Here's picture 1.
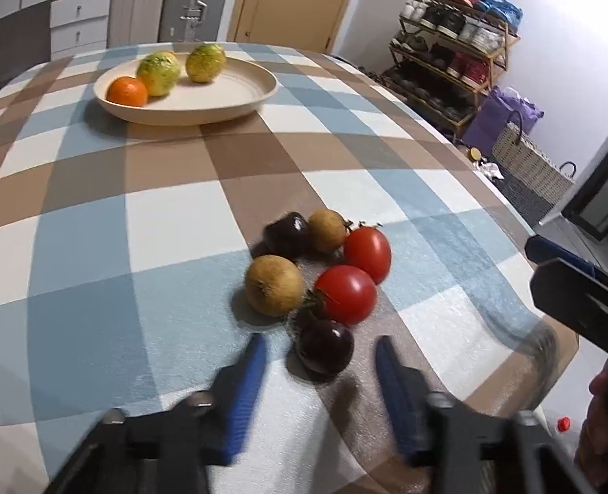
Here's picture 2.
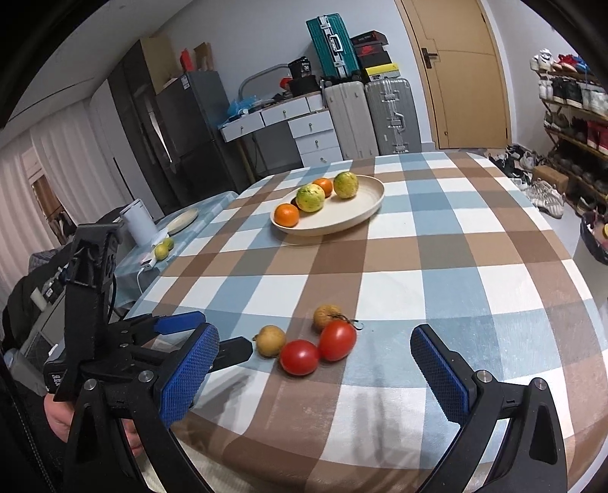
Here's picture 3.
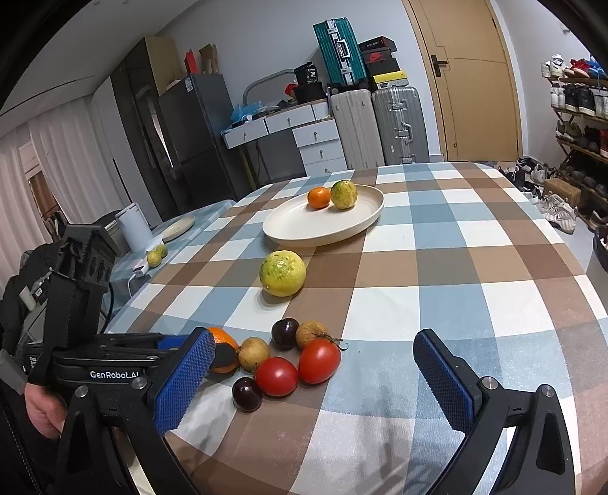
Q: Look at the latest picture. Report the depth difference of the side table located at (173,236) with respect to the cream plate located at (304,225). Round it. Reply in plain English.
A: The distance from the camera to the side table located at (173,236) exceeds that to the cream plate located at (304,225) by 52 cm.
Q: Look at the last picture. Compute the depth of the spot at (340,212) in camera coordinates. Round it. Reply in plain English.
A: The image puts the spot at (340,212) at a depth of 41 cm.
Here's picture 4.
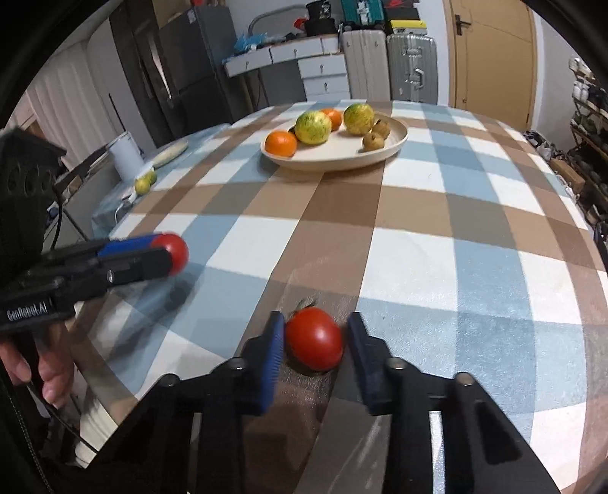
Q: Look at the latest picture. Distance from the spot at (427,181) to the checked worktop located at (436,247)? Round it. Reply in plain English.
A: Straight-line distance, the checked worktop located at (436,247) to the spot at (427,181): 9 cm.
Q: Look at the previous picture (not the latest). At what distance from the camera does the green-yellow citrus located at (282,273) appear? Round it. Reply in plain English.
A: The range from the camera to the green-yellow citrus located at (282,273) is 24 cm.
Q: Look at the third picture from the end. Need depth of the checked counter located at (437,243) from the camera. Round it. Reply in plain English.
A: The depth of the checked counter located at (437,243) is 26 cm.
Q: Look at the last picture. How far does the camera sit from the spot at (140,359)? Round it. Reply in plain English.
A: The distance between the camera and the spot at (140,359) comes out to 14 cm.
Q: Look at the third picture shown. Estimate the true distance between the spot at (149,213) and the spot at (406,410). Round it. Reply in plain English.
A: distance from the spot at (149,213) to the spot at (406,410) is roughly 361 cm
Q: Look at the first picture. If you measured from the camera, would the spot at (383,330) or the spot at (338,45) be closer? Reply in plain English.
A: Checking the spot at (383,330) against the spot at (338,45), the one with less depth is the spot at (383,330).
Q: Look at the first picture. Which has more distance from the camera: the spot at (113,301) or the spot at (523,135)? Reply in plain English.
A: Checking the spot at (523,135) against the spot at (113,301), the farther from the camera turns out to be the spot at (523,135).
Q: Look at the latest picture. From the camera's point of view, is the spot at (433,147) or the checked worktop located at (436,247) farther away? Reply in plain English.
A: When the checked worktop located at (436,247) and the spot at (433,147) are compared by camera distance, the farther is the spot at (433,147).
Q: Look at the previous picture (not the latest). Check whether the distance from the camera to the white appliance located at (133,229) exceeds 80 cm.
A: Yes.
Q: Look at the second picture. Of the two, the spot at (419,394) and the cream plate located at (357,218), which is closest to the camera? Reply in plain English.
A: Weighing the spot at (419,394) against the cream plate located at (357,218) for camera distance, the nearer is the spot at (419,394).
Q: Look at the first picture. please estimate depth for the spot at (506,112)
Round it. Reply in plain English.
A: Relative to the camera, the spot at (506,112) sits at a depth of 107 cm.
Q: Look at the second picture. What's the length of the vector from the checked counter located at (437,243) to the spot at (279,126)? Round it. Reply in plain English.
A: The Euclidean distance from the checked counter located at (437,243) to the spot at (279,126) measures 237 cm.
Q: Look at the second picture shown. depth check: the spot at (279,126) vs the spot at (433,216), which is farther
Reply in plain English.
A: Of the spot at (279,126) and the spot at (433,216), the one with the larger depth is the spot at (279,126).
